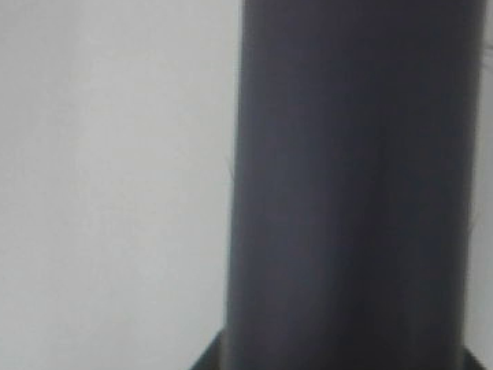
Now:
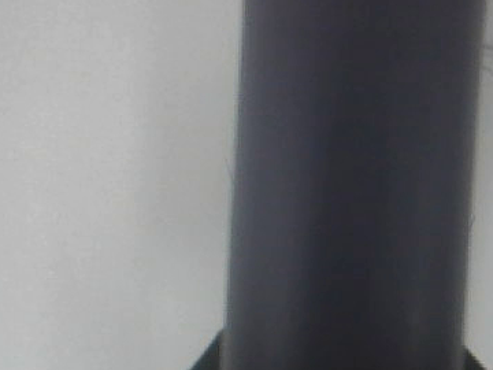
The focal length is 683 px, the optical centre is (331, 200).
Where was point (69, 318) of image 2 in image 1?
[155, 222]
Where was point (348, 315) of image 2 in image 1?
moved
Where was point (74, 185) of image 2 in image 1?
[166, 123]
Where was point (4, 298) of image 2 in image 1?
[110, 204]
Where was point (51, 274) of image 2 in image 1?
[145, 189]
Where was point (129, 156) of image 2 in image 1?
[206, 104]
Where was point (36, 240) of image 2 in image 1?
[136, 162]
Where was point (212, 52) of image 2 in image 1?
hidden
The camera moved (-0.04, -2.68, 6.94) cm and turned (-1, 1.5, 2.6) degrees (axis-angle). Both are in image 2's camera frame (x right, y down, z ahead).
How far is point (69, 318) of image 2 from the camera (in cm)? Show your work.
In image 1: (155, 222)
Lens distortion: small
With the camera's turn undone = (155, 222) rotated by (1, -1.5, -2.6) degrees = (137, 219)
Parallax in y = 219 - 318 = -99 px
Pixels from centre = 219 - 200 = 19 px
Depth = (focal length × move down - pixels from centre × move ahead) / parallax = (683 × (-2.68) - 19 × 6.94) / (-99) = (-1830.44 - 131.86) / (-99) = -1962.3 / (-99) = 19.8 cm
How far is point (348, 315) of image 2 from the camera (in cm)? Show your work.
In image 1: it moved, so can't triangulate
Depth ≈ 9.1 cm
